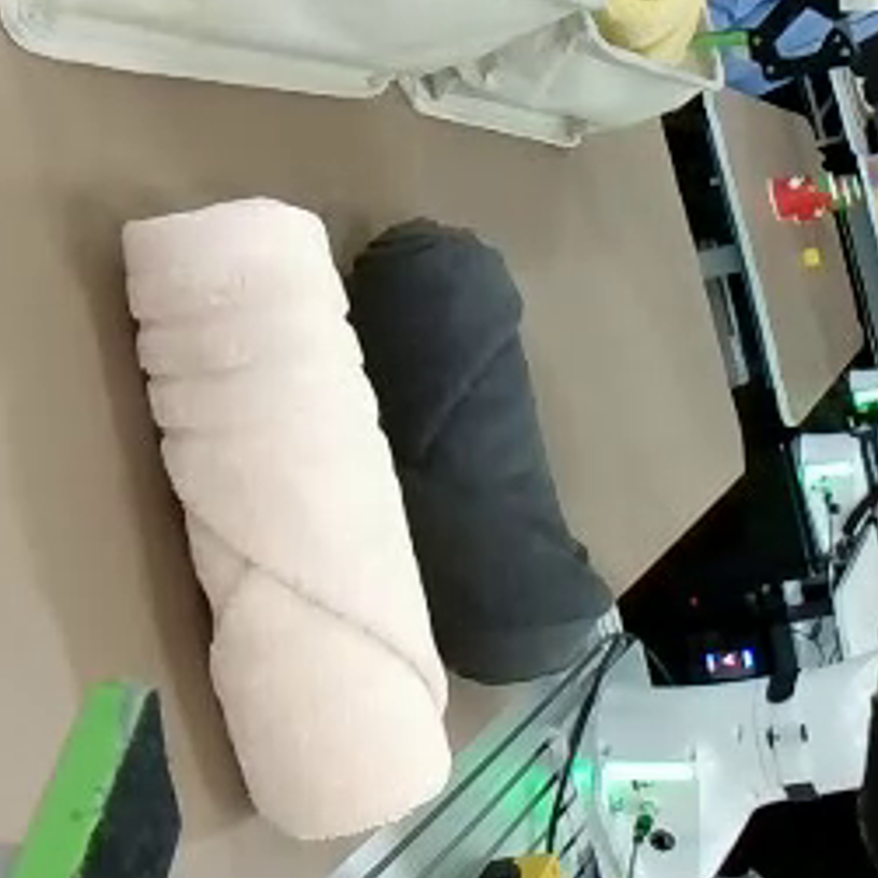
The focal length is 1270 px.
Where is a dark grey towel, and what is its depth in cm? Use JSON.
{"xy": [515, 596], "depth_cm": 53.9}
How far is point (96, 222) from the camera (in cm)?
42.8
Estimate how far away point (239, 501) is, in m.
0.400
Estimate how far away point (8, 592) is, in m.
0.353
